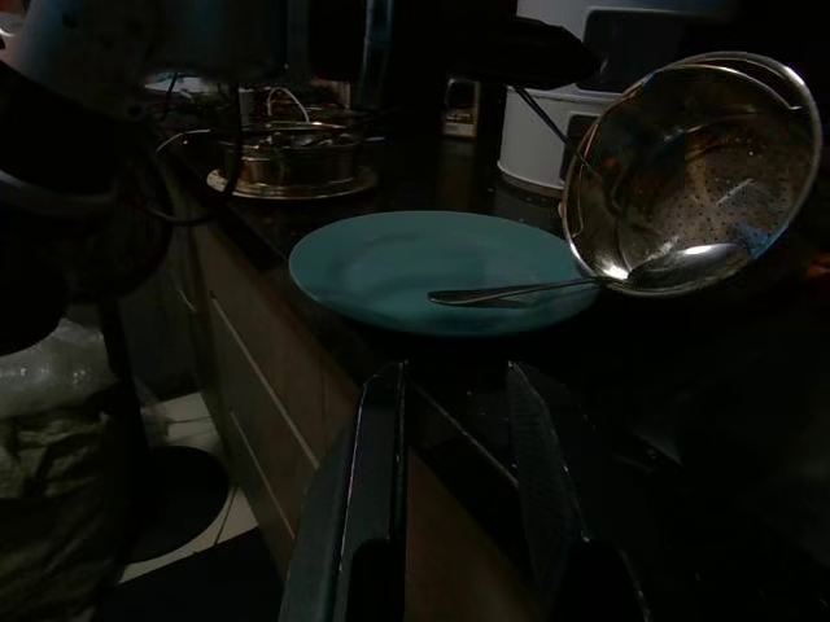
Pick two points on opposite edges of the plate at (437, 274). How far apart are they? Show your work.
True size: about 19.9 cm
Edge pixels: (292, 274), (579, 274)
Apparent size = 579 - 292 = 287 px
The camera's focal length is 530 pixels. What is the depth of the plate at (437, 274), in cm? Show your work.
Depth = focal length * true size / apparent size = 530 * 19.9 / 287 = 36.7 cm
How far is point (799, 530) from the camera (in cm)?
20.5
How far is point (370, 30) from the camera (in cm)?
20.9
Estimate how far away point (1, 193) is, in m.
0.218
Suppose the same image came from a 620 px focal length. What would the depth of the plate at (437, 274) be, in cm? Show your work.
Depth = focal length * true size / apparent size = 620 * 19.9 / 287 = 43.0 cm
